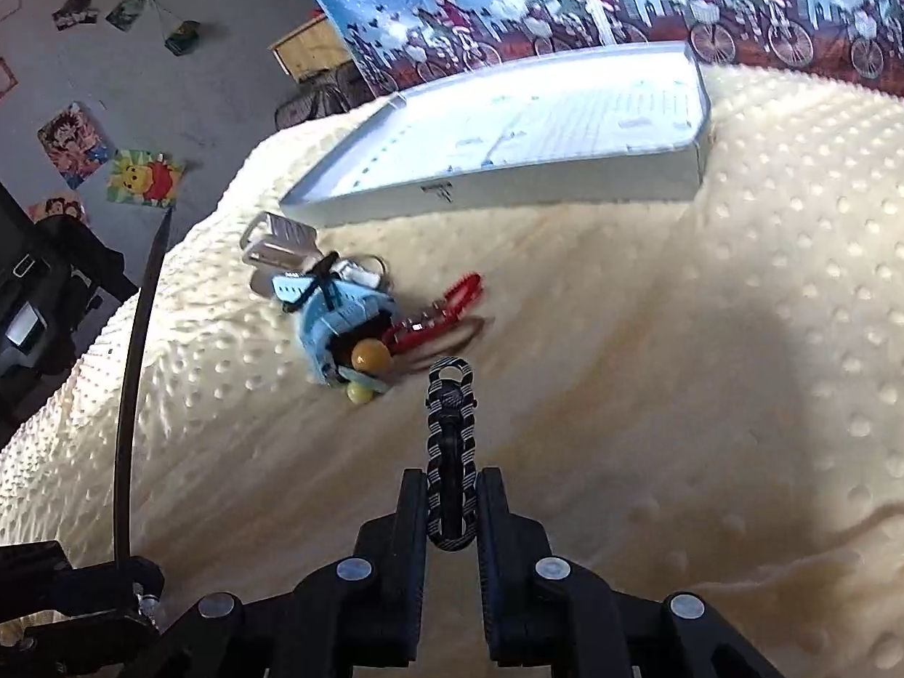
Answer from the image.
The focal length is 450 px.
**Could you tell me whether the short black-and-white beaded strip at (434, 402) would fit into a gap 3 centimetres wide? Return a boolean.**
True

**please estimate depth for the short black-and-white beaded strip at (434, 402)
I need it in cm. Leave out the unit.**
13

